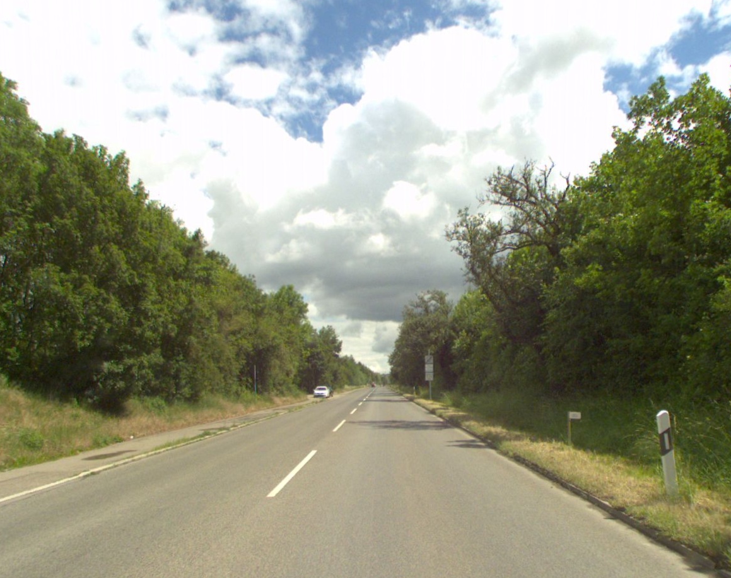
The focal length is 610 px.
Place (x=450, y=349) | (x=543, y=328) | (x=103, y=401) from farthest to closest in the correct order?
1. (x=450, y=349)
2. (x=543, y=328)
3. (x=103, y=401)

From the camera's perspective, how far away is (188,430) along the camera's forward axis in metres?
22.8

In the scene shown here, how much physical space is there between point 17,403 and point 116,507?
1168 centimetres

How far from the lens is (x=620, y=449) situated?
42.2 ft

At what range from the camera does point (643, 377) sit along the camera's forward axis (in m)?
16.8

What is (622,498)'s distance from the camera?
22.5ft

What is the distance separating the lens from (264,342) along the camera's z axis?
145 feet

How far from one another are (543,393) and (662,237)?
1007 centimetres

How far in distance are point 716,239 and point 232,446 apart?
12681mm

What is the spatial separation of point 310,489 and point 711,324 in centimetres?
942

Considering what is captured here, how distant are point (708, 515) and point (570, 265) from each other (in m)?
14.7

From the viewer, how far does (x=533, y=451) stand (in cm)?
1100

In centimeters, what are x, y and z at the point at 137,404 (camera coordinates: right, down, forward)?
(-922, 465, 2435)

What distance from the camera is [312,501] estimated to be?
756 cm

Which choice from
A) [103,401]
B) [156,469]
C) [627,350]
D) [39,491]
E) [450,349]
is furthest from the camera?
[450,349]

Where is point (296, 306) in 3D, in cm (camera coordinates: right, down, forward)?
(-707, 195, 6347)

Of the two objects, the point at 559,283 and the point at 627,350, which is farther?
the point at 559,283

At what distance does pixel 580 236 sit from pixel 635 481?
1221 cm

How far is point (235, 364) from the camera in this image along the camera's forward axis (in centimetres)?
4057

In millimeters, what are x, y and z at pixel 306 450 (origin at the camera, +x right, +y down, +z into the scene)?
(-1350, 3636, 13516)

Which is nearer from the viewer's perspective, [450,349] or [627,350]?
[627,350]

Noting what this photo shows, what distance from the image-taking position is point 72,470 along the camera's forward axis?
1218 centimetres
